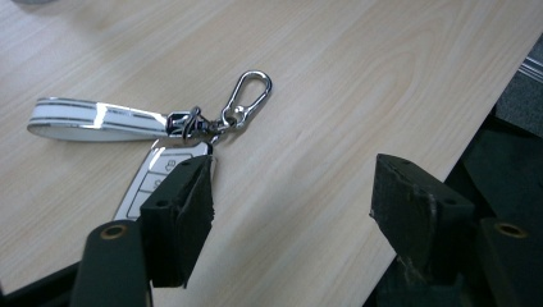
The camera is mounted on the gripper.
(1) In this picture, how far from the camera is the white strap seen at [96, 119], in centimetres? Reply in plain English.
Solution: The white strap seen at [96, 119] sits 14.8 cm from the camera.
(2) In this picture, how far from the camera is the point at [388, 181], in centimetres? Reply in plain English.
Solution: The point at [388, 181] sits 9.0 cm from the camera.
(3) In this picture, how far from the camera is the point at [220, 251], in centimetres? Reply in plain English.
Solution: The point at [220, 251] sits 13.8 cm from the camera.
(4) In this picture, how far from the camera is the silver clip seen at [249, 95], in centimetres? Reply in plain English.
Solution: The silver clip seen at [249, 95] sits 17.6 cm from the camera.
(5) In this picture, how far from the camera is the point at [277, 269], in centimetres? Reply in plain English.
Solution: The point at [277, 269] sits 13.6 cm from the camera.
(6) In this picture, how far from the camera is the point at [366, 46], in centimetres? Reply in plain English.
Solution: The point at [366, 46] sits 19.6 cm from the camera.
